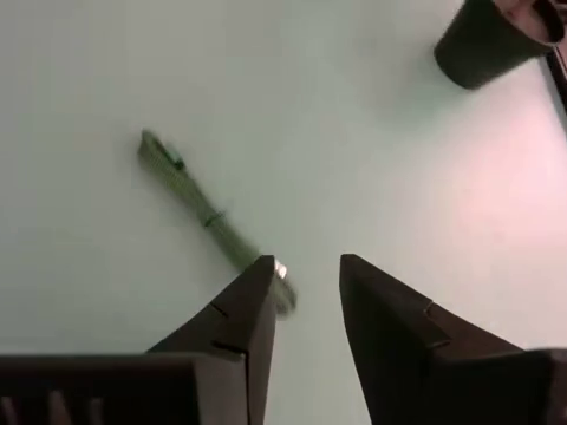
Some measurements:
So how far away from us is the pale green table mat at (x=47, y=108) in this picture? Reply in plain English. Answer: About 27.3 cm.
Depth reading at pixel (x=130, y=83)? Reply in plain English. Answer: It's 30.5 cm away.
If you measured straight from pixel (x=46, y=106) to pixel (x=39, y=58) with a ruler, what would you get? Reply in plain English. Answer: Roughly 4.4 cm in a straight line.
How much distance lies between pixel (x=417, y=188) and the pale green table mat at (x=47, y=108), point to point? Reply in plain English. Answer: About 32.0 cm apart.
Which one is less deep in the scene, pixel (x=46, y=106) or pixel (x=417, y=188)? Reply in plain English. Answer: Pixel (x=46, y=106) is nearer the lens.
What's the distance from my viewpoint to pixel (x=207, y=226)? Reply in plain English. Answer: Around 28.0 cm.
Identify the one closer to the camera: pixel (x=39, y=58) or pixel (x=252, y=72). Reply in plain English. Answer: I'd say pixel (x=39, y=58).
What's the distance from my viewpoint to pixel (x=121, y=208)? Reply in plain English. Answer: The depth is 26.4 cm.
